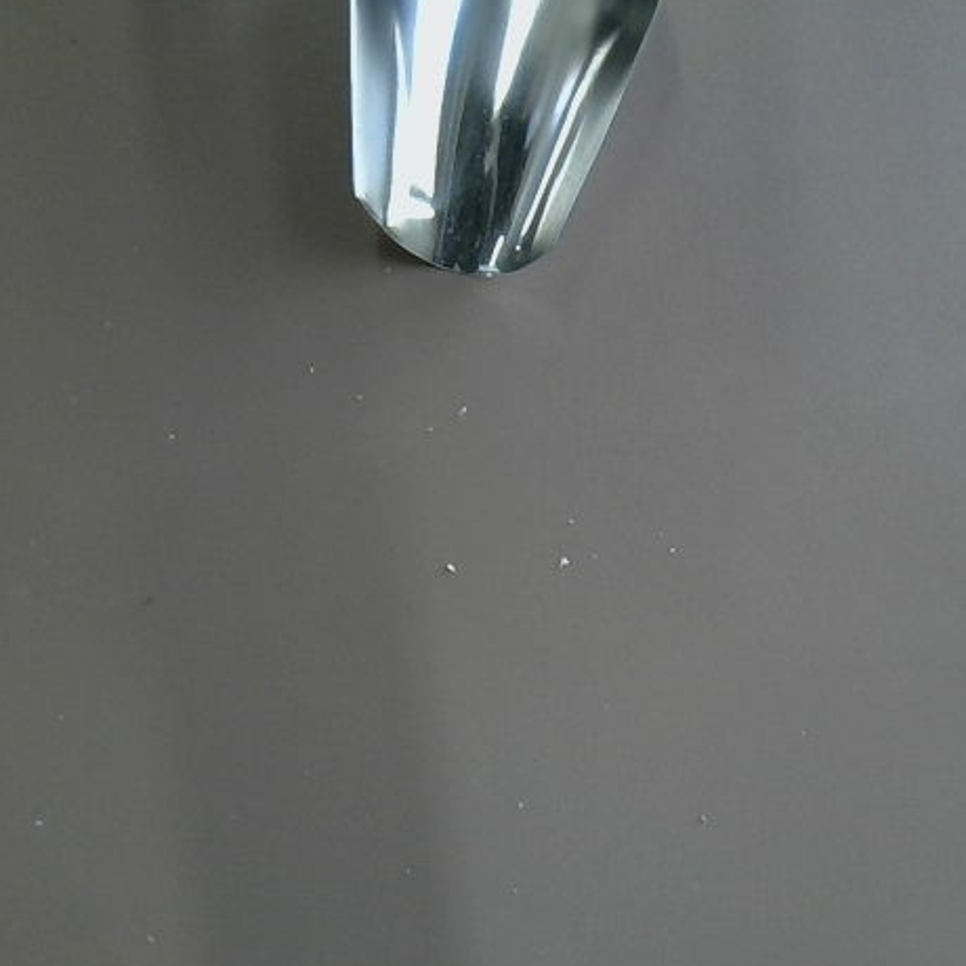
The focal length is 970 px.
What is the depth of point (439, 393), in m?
0.33
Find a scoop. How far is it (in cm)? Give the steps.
Pixel: (467, 179)
Edge pixels: (353, 132), (605, 132)
Size in pixels = 605 - 353 = 252 px
Real size ≈ 8.2 cm
Distance = focal length · real size / size in pixels = 970 · 8.2 / 252 = 31.6 cm
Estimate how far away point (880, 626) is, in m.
0.34
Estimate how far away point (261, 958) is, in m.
0.34
